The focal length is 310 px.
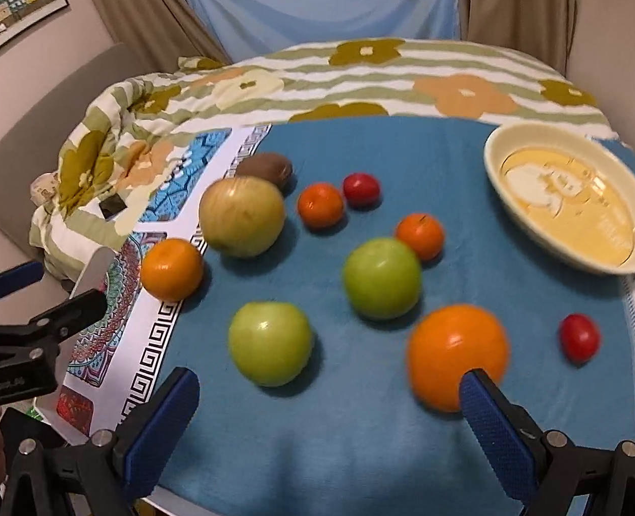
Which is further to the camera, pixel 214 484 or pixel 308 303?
pixel 308 303

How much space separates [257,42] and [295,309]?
62.68 inches

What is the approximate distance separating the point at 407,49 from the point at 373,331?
3.477ft

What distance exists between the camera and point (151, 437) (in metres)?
0.068

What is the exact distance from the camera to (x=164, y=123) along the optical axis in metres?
0.892

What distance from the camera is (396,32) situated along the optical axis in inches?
44.41

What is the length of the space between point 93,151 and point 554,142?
43.48 inches

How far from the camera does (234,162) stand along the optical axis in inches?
13.71

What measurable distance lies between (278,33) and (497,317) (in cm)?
158.2

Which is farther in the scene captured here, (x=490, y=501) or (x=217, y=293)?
(x=217, y=293)

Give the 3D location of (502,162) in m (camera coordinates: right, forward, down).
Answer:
(0.175, 0.247, -0.094)

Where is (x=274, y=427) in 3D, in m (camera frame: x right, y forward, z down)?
(-0.028, 0.170, 0.105)

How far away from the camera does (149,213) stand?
32.9 cm

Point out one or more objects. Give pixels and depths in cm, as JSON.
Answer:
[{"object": "large orange", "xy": [456, 354], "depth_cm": 13.5}]

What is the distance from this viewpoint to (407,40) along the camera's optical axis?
0.901 metres

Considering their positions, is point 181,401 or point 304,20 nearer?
point 181,401

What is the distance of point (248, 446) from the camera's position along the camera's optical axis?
16.5 cm

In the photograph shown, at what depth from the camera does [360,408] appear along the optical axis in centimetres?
16.8
